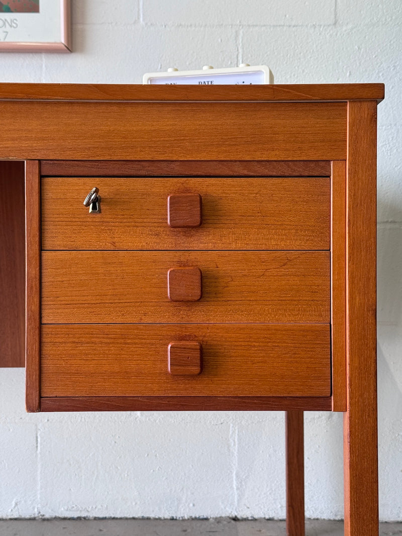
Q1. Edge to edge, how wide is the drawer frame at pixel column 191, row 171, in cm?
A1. 45.1 centimeters

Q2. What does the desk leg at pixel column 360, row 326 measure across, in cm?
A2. 3.7 centimeters

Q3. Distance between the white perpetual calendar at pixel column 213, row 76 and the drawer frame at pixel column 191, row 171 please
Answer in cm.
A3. 23.4 centimeters

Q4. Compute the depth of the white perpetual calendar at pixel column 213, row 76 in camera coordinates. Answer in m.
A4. 1.264 meters

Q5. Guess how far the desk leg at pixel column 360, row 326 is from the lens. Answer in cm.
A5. 110.3 centimeters

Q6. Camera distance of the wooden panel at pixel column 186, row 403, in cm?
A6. 111.6 centimeters

